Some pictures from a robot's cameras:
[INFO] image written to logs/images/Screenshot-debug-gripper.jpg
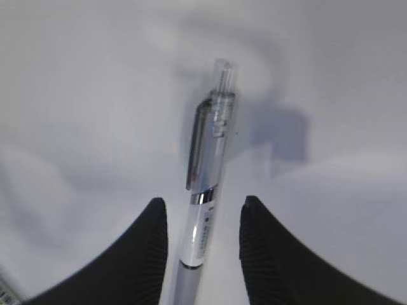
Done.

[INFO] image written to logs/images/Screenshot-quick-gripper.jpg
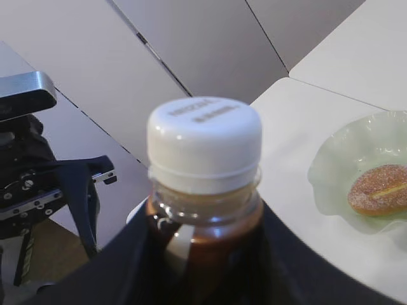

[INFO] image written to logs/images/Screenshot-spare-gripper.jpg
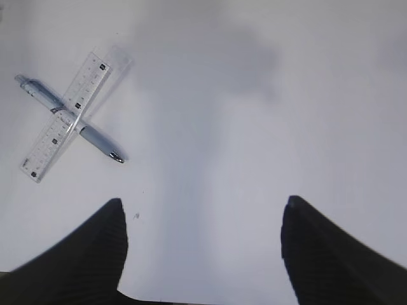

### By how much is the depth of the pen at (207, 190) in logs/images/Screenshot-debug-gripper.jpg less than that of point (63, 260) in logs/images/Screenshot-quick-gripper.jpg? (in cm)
196.0 centimeters.

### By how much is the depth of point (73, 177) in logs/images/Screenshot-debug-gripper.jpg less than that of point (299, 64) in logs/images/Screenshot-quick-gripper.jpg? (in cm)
74.7 centimeters.

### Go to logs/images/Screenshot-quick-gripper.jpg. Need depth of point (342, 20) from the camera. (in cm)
145.1 centimeters.

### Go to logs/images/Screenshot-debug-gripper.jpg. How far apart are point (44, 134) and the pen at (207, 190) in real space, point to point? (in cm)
8.4 centimeters.

